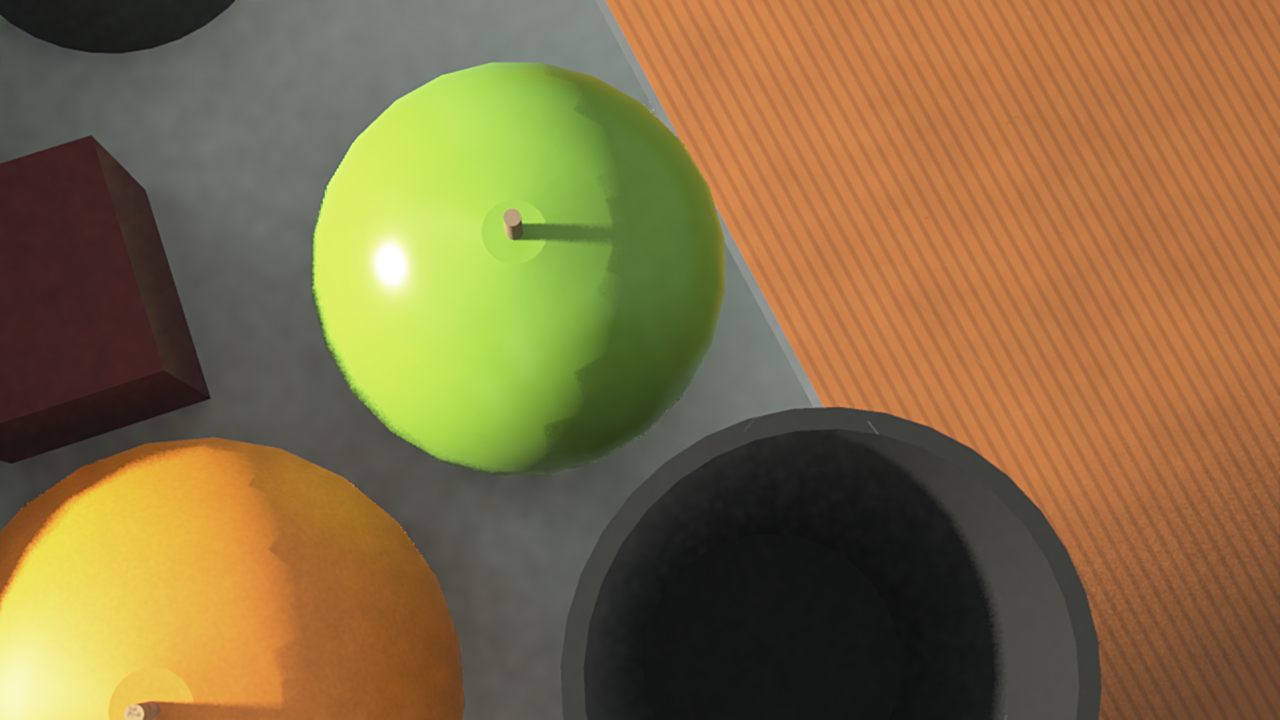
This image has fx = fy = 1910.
From this vantage point, how far off is point [472, 507]? Use cm. Number only. 33.0
depth from camera for point [625, 309]
Use cm. Number only. 27.9
How much distance separates the camera from point [1065, 536]? Use cm. Number only. 119.0
Report the point-to-point distance between point [1215, 456] and point [472, 507]. Use cm. Number only. 95.5
What's the depth to point [939, 50]? Use cm. Number only. 122.9
From this vantage point, how far off is point [1247, 145]? Use cm. Number only. 122.8
Checking: how far is point [1215, 456] from my camera right now? Use cm. Number only. 120.0
depth of point [1274, 520]
Use cm. Number only. 119.6
